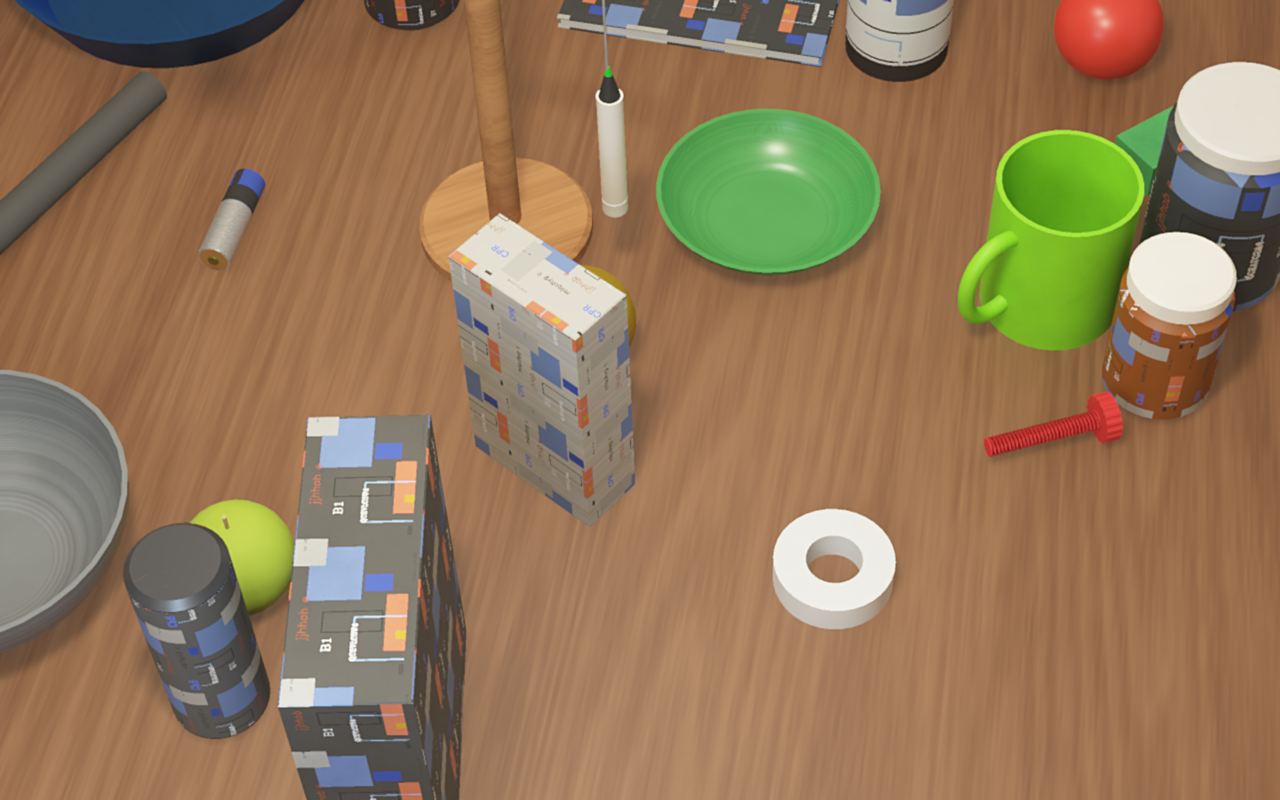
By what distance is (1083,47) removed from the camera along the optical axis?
1.429m

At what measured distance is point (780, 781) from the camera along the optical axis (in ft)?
3.784

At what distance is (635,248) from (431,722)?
1.451ft

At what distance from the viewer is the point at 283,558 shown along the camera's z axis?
3.927 feet

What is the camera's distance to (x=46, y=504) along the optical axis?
1.267 metres

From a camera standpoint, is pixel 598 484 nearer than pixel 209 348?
Yes

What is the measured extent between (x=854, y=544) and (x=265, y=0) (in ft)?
1.987

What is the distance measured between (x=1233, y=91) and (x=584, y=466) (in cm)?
43.3

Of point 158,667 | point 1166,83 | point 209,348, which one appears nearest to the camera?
point 158,667

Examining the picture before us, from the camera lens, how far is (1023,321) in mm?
1314

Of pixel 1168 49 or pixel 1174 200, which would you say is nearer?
pixel 1174 200

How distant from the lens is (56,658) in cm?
121.1

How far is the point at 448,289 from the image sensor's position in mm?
1368

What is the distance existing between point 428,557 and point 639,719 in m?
0.200

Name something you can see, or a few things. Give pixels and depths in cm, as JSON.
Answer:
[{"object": "can", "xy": [198, 629], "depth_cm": 109.0}, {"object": "marker", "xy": [612, 146], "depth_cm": 125.7}]

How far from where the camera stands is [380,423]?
105.5 centimetres

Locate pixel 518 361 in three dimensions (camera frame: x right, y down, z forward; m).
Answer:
(-0.065, -0.021, 1.182)

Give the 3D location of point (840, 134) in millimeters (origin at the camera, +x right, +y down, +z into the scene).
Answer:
(128, -169, 1401)
